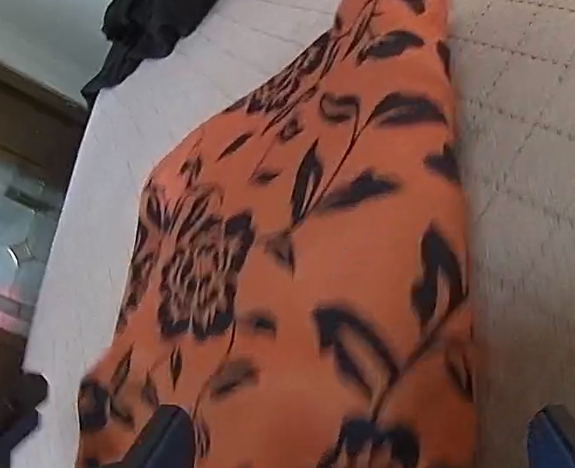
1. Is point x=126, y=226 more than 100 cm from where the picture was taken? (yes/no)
No.
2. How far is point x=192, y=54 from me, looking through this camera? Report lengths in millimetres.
597 mm.
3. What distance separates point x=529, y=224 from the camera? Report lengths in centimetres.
17.5 cm.
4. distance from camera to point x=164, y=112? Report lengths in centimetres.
57.3 cm.
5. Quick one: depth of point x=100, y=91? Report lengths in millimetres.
878 mm.
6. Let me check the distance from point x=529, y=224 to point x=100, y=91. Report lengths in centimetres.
85.6 cm.
